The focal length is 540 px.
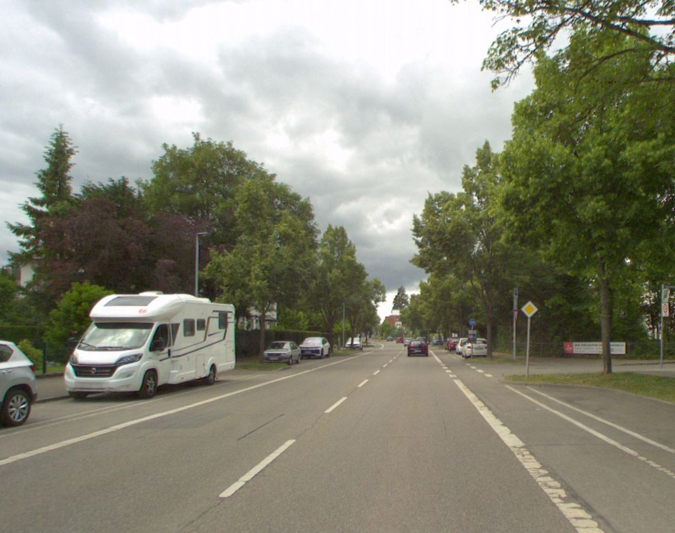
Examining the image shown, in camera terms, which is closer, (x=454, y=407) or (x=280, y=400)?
(x=454, y=407)

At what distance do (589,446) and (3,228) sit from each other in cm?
3119

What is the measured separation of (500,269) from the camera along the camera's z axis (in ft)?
107

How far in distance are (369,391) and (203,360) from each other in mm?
5933

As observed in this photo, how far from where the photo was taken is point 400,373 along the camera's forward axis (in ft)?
76.5

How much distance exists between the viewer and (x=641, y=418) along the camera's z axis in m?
9.01

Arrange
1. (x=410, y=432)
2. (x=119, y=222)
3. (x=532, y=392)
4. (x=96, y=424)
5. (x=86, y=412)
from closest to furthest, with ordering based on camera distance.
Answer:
(x=410, y=432), (x=96, y=424), (x=86, y=412), (x=532, y=392), (x=119, y=222)

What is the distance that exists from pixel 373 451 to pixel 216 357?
12962mm

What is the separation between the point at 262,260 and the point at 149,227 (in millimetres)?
7405

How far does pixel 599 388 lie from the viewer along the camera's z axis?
1416cm

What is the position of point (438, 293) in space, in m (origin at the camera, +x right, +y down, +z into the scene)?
(10.01, 2.59, 51.82)

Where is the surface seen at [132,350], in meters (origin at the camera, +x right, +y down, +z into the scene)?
(-5.13, 2.17, 14.57)

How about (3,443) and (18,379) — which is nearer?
(3,443)

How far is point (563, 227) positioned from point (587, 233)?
81 centimetres

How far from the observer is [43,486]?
6.04m

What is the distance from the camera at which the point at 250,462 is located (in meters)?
6.68

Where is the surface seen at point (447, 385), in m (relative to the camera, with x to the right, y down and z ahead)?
(3.58, 3.76, 16.81)

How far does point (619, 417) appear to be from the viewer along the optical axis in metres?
9.13

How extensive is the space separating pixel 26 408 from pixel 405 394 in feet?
27.5

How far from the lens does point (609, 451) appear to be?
6498mm

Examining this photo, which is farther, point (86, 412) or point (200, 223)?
point (200, 223)

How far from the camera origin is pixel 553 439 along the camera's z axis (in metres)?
7.38

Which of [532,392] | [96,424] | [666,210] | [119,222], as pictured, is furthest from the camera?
[119,222]
